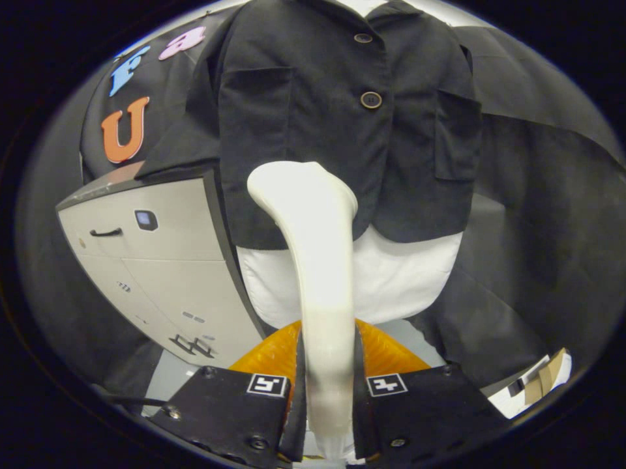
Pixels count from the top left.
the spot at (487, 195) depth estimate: 65 cm.
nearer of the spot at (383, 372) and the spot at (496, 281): The spot at (383, 372).
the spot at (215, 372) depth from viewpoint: 6 cm.
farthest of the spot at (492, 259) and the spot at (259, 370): The spot at (492, 259).
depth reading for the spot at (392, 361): 8 cm.
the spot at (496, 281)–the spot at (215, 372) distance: 102 cm.
